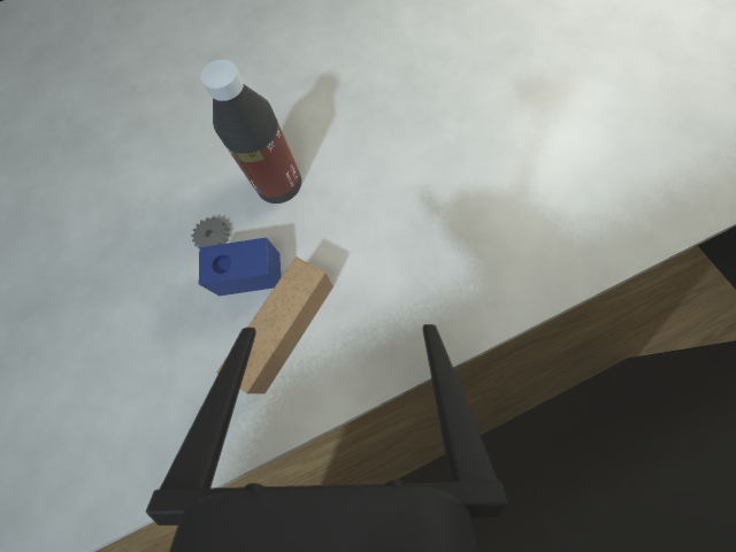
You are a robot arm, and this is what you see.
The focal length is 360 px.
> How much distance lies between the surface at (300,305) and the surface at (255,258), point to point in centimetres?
7.1 centimeters
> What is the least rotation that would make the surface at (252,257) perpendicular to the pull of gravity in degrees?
0 degrees
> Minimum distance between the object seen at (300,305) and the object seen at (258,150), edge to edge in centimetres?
9.4 centimeters
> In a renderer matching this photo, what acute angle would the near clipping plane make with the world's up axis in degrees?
71 degrees
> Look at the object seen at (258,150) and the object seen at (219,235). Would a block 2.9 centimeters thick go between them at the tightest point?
Yes
